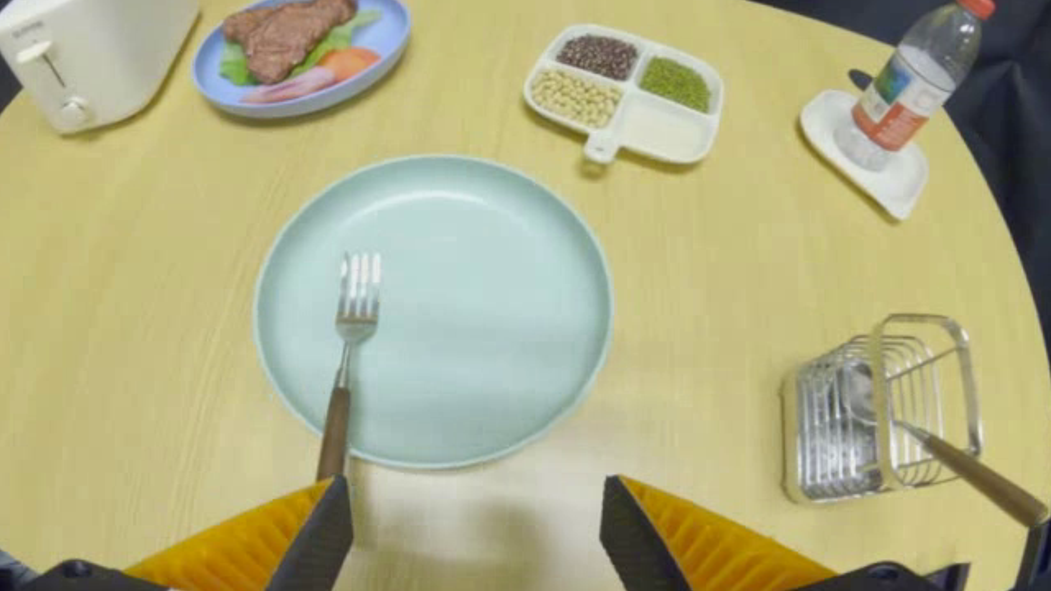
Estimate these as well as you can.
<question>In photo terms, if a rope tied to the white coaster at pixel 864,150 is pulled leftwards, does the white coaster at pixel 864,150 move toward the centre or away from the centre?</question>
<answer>toward the centre</answer>
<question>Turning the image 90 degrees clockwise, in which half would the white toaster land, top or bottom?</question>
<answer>top</answer>
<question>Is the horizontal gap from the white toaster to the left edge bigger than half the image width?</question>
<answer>no</answer>
